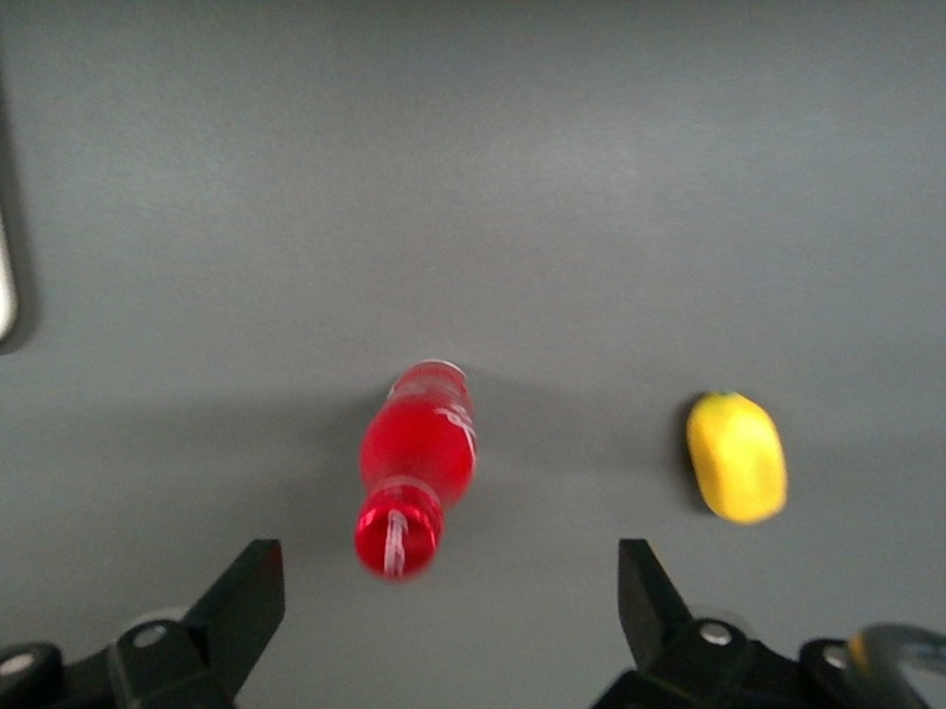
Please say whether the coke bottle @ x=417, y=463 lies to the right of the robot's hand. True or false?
false

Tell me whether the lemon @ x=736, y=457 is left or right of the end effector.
right

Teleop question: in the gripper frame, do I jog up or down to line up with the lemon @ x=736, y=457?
down

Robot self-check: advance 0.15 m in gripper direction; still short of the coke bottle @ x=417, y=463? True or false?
false

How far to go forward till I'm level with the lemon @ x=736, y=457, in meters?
0.174

